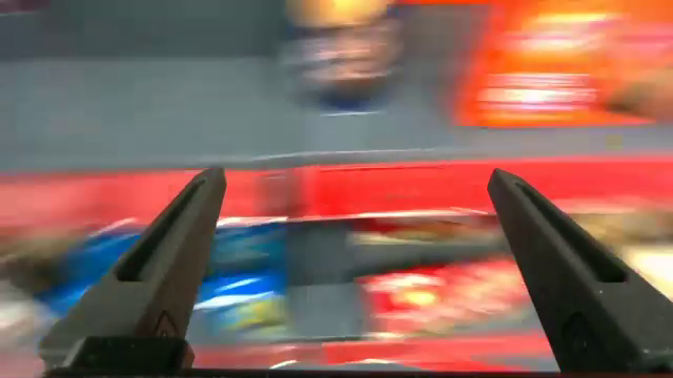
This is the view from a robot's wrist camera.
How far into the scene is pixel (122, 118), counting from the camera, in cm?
27.7
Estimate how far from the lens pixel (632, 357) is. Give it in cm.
6.3
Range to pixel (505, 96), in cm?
24.3
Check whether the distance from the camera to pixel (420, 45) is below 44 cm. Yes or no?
Yes
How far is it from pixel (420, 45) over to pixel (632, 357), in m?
0.326
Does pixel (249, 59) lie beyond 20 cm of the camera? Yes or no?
Yes
